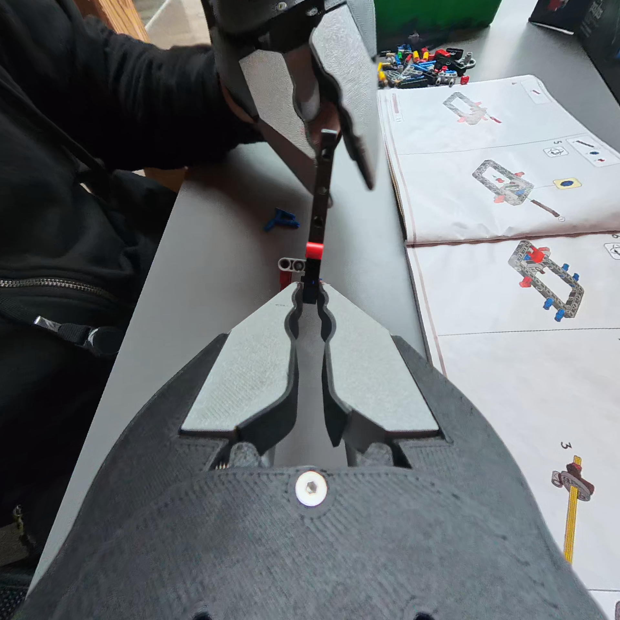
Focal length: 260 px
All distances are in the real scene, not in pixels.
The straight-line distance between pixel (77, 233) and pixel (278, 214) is 19.1 centimeters.
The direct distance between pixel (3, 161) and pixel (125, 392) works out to 20.2 centimeters.
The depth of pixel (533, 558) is 4.5 centimeters.
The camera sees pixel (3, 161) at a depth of 20.1 centimeters.
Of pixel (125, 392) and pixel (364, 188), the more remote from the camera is pixel (364, 188).
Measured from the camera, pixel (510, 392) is 16.8 centimeters away.
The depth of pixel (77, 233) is 24.6 centimeters.
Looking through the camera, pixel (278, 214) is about 26.2 centimeters away.
